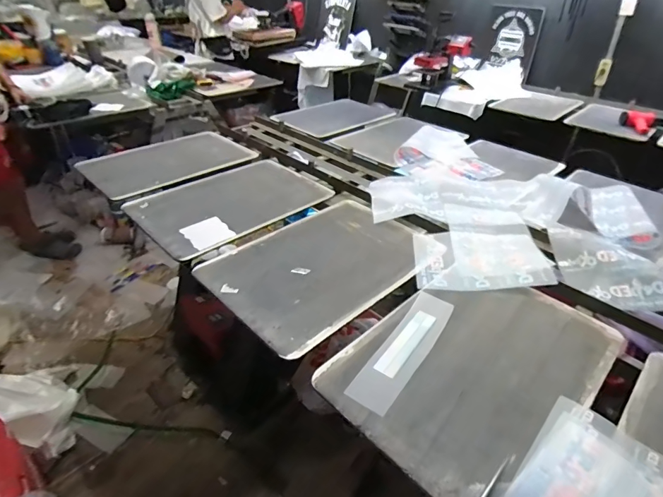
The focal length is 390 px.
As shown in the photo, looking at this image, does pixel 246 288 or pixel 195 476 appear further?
pixel 195 476

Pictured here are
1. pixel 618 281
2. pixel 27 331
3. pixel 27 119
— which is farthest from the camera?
pixel 27 119

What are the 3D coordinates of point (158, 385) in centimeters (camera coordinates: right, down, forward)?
(-72.8, 58.5, 176.0)

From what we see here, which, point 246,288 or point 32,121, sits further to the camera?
point 32,121

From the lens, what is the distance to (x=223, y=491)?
1.440 metres

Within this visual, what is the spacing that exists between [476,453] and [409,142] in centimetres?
137.2

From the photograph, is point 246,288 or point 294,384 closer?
point 246,288

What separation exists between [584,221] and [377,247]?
0.771 meters

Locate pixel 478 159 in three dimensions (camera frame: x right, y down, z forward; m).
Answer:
(0.646, -0.389, 1.664)

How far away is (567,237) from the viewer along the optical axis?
1.073 meters

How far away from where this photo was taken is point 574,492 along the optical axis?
0.549m

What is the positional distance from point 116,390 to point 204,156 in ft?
3.535

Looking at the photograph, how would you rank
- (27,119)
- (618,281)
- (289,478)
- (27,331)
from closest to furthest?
1. (618,281)
2. (289,478)
3. (27,331)
4. (27,119)

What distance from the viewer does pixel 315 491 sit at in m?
1.367

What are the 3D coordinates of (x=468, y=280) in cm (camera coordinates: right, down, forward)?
(35.3, 8.2, 97.5)

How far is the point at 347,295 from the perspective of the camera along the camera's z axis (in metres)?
0.917

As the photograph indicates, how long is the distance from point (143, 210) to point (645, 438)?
1397 millimetres

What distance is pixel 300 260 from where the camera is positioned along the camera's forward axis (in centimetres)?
107.1

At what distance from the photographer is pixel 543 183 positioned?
141.6cm

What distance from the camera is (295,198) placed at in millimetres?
1357

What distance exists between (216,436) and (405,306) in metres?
1.093

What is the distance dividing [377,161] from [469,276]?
2.723 feet

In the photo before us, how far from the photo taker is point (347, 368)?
768 mm
